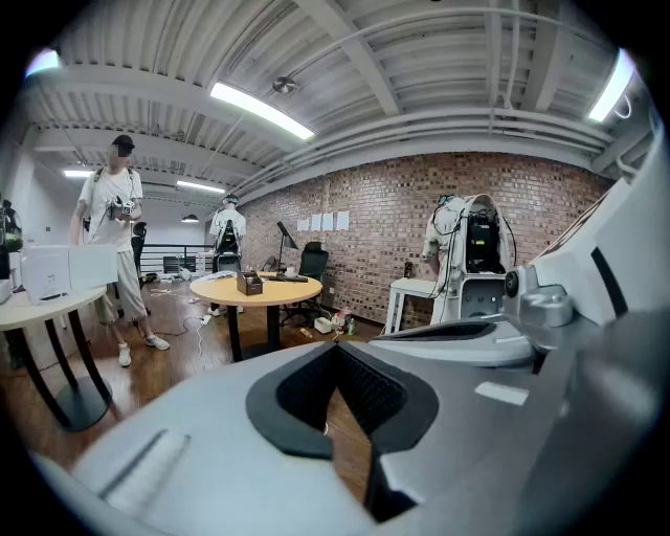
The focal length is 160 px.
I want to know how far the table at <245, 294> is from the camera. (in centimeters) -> The depth is 82.4cm.
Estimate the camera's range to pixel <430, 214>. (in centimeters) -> 174.1cm.
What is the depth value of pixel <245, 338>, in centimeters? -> Maybe 161.2cm.
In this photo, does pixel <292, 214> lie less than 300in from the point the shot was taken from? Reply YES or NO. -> YES
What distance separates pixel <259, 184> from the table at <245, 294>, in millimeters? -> 4283mm or so.
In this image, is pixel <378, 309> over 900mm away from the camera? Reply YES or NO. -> YES
